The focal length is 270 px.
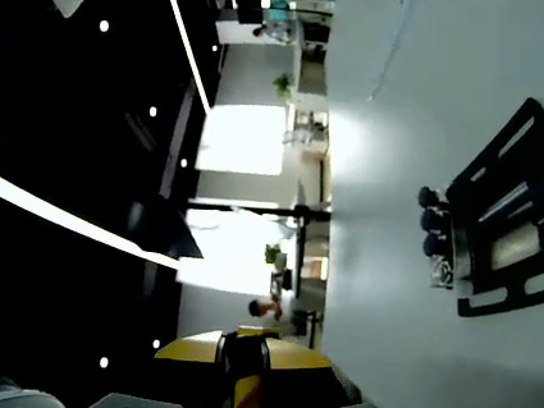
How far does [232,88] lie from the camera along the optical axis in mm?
4569

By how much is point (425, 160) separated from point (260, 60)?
5091 millimetres

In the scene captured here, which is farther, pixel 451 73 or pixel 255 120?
pixel 255 120

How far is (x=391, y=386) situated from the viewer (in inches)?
11.38

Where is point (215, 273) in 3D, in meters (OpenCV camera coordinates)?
(-0.870, 1.093, 4.112)

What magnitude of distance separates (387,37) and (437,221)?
379 mm

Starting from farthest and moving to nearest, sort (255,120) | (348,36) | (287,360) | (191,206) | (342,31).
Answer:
(255,120), (191,206), (342,31), (348,36), (287,360)

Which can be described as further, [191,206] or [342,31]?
[191,206]

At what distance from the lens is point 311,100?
3.696 m

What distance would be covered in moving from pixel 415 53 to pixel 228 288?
414.0 cm

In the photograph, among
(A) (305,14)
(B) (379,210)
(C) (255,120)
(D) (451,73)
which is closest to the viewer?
(D) (451,73)

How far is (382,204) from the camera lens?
46.0cm

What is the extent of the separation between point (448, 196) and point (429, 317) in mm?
151

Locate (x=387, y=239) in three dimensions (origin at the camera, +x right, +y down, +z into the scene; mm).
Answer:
(193, 58, 422)

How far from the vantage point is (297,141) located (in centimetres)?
429.9

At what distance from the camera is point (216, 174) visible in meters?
4.527

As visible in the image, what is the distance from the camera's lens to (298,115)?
424.7cm

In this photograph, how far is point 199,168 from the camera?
14.295 feet

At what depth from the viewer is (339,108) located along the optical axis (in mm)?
827

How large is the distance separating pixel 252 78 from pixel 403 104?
15.623 feet

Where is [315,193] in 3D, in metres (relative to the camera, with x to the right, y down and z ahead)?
(0.766, -0.177, 4.723)

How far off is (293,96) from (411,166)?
12.048 ft

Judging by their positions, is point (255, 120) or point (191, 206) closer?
point (191, 206)
